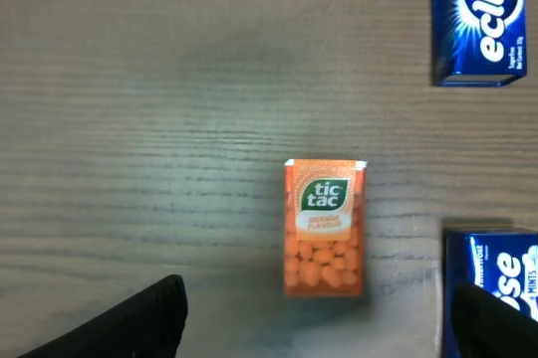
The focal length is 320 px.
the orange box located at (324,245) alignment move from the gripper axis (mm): 2 right, 23 down
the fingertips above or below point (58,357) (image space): above
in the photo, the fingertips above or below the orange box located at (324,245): below
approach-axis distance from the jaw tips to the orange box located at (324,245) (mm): 55
